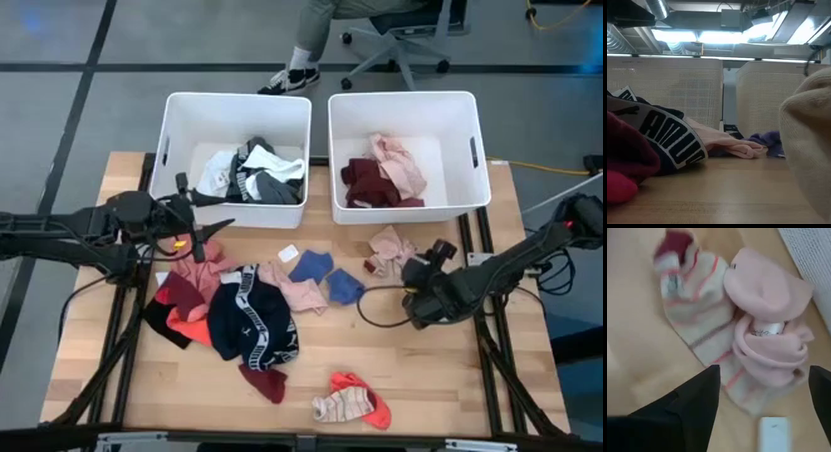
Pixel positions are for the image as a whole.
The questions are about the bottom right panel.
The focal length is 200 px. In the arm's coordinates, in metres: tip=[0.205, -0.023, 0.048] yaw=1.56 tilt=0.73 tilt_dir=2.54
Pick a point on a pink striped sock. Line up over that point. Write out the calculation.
Pink striped sock: at (707, 325)
Going straight down, the gripper lands at: (723, 378)
Offset right in the picture ≈ -0.017 m
Offset up in the picture ≈ 0.042 m
Picture right, in the arm's axes = (cos(yaw), sin(yaw)) = (cos(1.56), sin(1.56)) = (0.011, 1.000)
Picture up, in the arm's axes = (-sin(yaw), cos(yaw)) = (-1.000, 0.011)
Move = offset right × picture right + offset up × picture up = -0.017 × (0.011, 1.000) + 0.042 × (-1.000, 0.011) = (-0.042, -0.017) m
New position = tip + move = (0.205, -0.023) + (-0.042, -0.017) = (0.163, -0.040) m
Distance to move = √((-0.042)² + (-0.017)²) = 0.045 m
Lined up already (within 0.02 m)? 0.045 ≥ 0.02, so no
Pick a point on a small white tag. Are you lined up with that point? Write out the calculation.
Small white tag: at (772, 433)
Going straight down, the gripper lands at: (723, 378)
Offset right in the picture ≈ 0.050 m
Offset up in the picture ≈ -0.049 m
Picture right, in the arm's axes = (cos(yaw), sin(yaw)) = (cos(1.56), sin(1.56)) = (0.011, 1.000)
Picture up, in the arm's axes = (-sin(yaw), cos(yaw)) = (-1.000, 0.011)
Move = offset right × picture right + offset up × picture up = 0.050 × (0.011, 1.000) + (-0.049) × (-1.000, 0.011) = (0.050, 0.049) m
New position = tip + move = (0.205, -0.023) + (0.050, 0.049) = (0.255, 0.026) m
Distance to move = √(0.050² + 0.049²) = 0.070 m
Lined up (within 0.02 m)? 0.070 ≥ 0.02, so no
